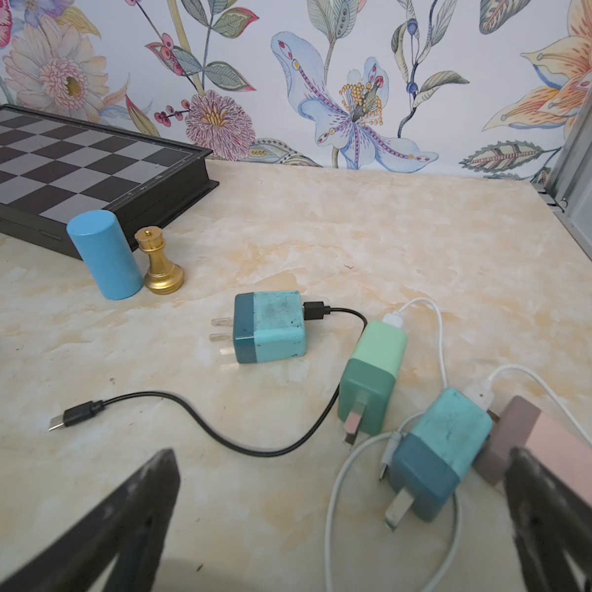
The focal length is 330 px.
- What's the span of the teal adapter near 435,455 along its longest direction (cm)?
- Roughly 7.5 cm.
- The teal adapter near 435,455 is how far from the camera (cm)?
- Roughly 14.3 cm.
